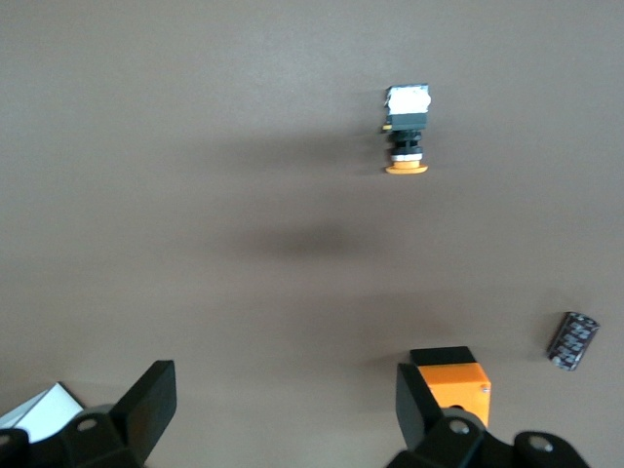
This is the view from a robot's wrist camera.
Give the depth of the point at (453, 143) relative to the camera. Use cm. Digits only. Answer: 37.5
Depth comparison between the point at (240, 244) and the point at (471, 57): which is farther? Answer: point at (240, 244)
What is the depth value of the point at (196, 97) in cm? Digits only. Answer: 36.6
